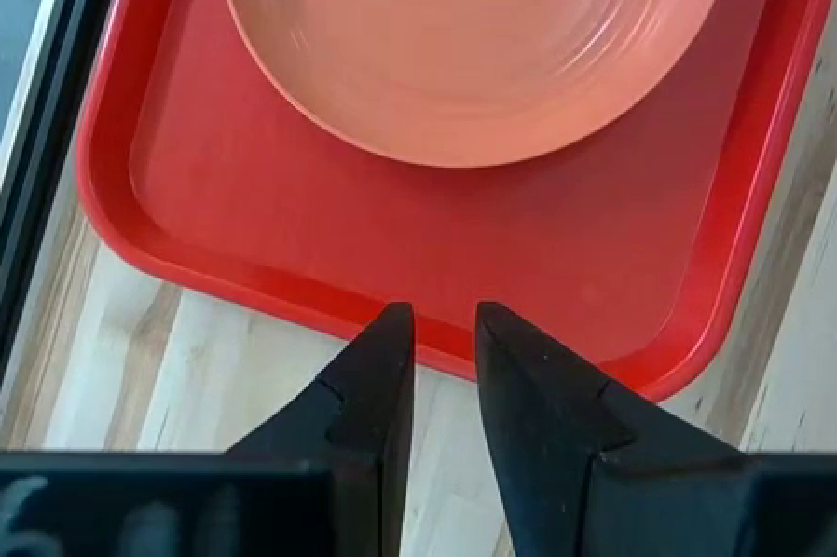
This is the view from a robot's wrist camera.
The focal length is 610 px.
**Question:** How far would the fingers have to move in a straight line to touch the tray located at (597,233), in centimeters? Round it. Digits only.
**Answer:** 23

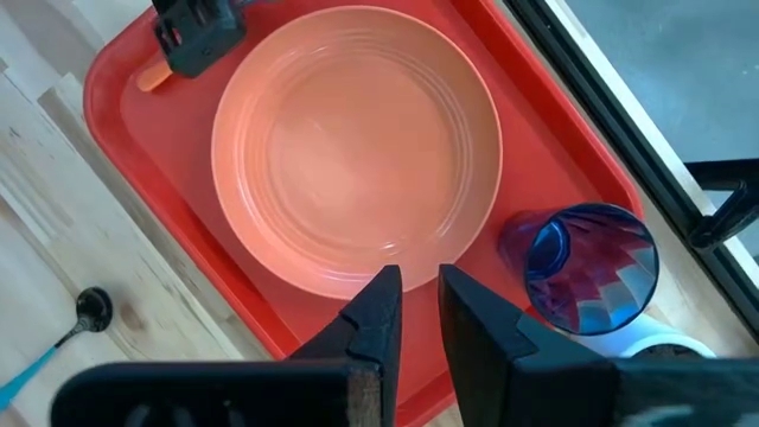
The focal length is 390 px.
**Question:** How far would the fingers have to move in a straight line to touch the spoon located at (93,300), in centimeters? Round it. Digits only.
**Answer:** 39

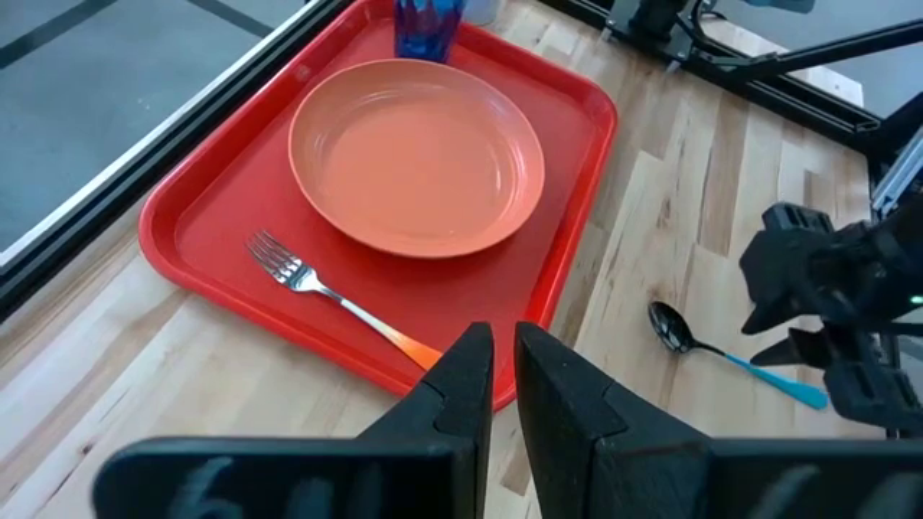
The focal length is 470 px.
**Question:** How far would the fingers have to move in a straight line to touch the tray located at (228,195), in centimeters? Round it. Digits only.
**Answer:** 40

